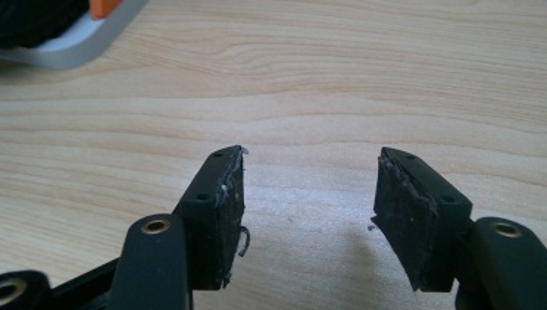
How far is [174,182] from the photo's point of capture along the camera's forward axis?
0.445 feet

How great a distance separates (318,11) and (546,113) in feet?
0.432

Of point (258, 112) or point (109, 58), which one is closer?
point (258, 112)

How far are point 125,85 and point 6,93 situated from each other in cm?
6.2

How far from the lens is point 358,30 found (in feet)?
0.602

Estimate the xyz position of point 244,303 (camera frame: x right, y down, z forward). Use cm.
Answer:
(-1.0, 5.1, 10.9)

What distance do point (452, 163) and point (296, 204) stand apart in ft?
0.229

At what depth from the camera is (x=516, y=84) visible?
0.514 feet

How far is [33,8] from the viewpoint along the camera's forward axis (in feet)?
0.521

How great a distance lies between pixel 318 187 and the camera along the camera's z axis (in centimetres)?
13.1

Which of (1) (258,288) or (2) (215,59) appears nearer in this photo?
(1) (258,288)

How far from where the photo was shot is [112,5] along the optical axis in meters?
0.180

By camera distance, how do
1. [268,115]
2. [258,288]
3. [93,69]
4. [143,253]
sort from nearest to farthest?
[143,253] < [258,288] < [268,115] < [93,69]

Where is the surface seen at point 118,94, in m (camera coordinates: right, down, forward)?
(-0.078, -0.030, 0.164)

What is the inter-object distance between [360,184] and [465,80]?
0.278 feet

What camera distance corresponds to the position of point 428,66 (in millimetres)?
165

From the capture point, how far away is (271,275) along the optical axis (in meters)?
0.114

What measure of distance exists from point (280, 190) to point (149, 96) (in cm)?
8.5

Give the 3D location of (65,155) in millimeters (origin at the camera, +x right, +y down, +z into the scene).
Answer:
(-94, 0, 146)

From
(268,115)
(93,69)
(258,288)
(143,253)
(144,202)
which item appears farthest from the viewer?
(93,69)

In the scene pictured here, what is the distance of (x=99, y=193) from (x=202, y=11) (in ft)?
0.414

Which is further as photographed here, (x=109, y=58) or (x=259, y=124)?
(x=109, y=58)

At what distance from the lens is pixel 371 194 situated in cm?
12.8
